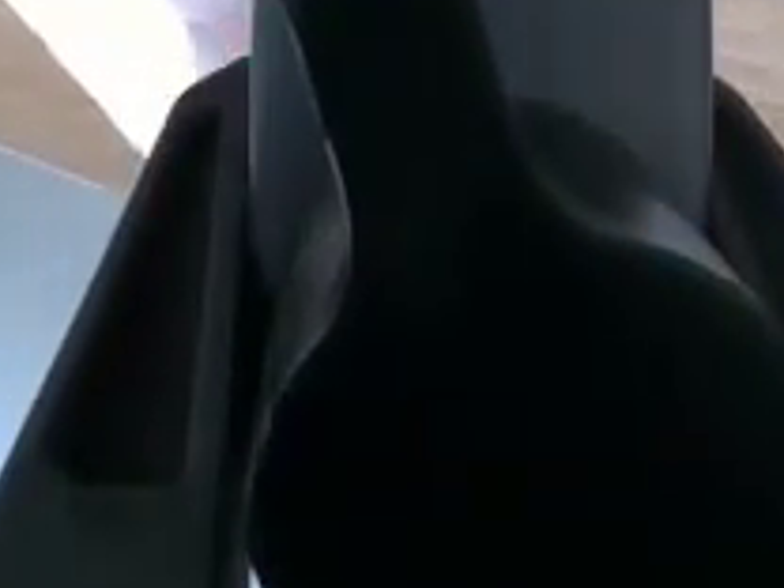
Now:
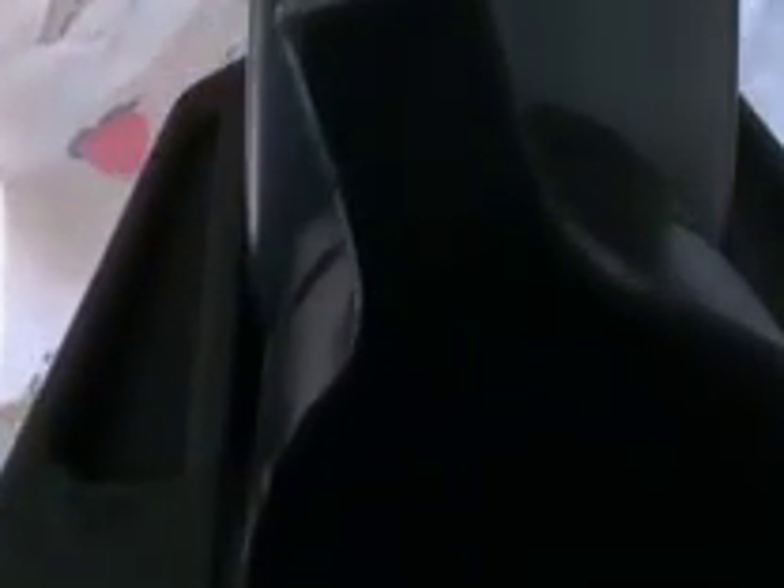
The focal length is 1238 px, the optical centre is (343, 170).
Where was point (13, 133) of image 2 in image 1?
out of view
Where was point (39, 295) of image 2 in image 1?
hidden
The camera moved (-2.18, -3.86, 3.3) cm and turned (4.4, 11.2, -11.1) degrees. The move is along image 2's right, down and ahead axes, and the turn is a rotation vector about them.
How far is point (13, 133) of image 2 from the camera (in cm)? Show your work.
Same point in image 1: out of view, so can't triangulate
Depth by eye ~ 40.2 cm
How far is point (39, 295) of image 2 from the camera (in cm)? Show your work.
Same point in image 1: hidden, so can't triangulate
Depth by eye ~ 33.7 cm
